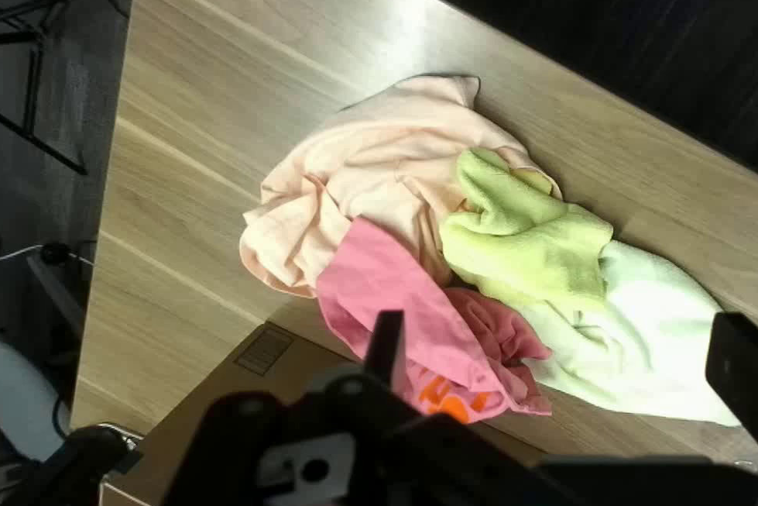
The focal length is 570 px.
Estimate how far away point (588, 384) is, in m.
0.597
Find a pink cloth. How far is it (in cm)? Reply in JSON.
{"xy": [471, 339], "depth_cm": 51.7}
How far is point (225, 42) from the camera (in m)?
0.571
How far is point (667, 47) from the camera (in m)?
1.105
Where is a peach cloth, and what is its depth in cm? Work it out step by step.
Pixel: (372, 166)
Edges: (320, 126), (451, 274)
Size in pixels = √((451 - 320)² + (274 - 126)²) = 198 px
Real size ≈ 19.6 cm
Distance = focal length × real size / size in pixels = 570 × 19.6 / 198 = 56.4 cm
